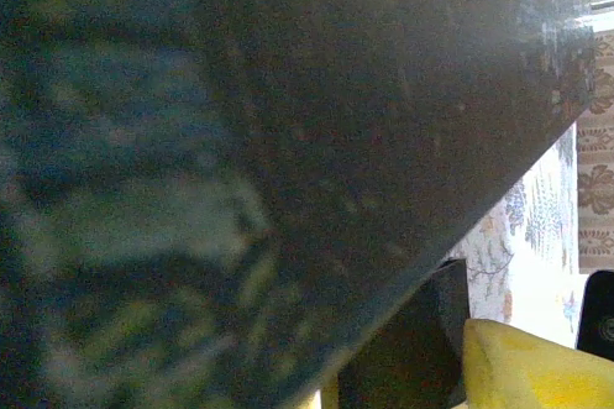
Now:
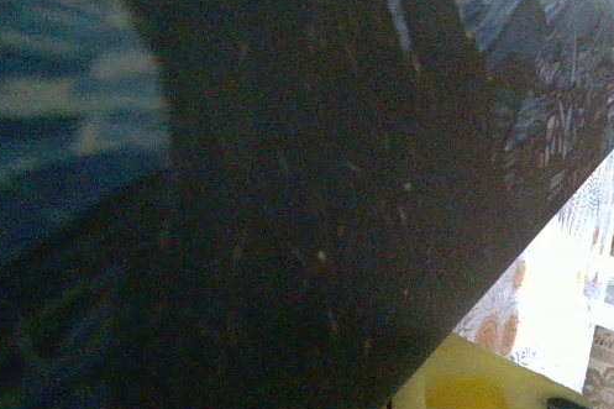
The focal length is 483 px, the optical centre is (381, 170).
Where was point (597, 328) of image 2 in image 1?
hidden
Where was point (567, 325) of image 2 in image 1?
hidden
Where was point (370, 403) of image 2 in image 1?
on the gripper
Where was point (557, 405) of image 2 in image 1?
on the gripper
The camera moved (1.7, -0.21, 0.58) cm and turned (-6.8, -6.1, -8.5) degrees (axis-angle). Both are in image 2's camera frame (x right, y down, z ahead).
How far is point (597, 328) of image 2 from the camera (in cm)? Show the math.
In image 1: hidden, so can't triangulate
Estimated depth ≈ 60.0 cm
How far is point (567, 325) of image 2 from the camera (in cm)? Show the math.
In image 1: hidden, so can't triangulate
Estimated depth ≈ 44.4 cm
